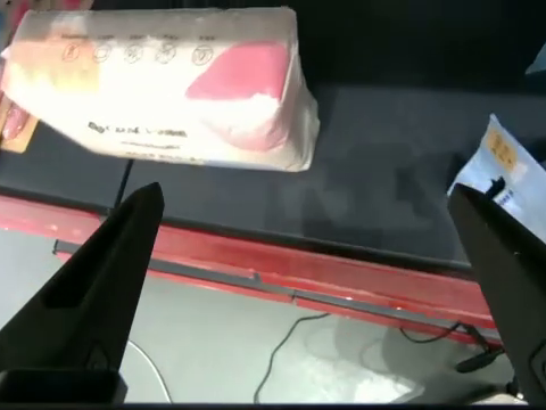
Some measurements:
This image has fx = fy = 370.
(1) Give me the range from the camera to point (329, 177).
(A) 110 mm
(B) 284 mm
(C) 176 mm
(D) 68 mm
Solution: (B) 284 mm
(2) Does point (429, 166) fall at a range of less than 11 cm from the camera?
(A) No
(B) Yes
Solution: (A) No
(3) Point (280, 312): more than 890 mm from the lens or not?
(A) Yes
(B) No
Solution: (A) Yes
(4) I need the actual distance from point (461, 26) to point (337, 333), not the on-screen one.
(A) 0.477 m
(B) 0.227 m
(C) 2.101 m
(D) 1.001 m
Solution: (D) 1.001 m
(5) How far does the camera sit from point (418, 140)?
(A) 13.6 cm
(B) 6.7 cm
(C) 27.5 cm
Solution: (C) 27.5 cm
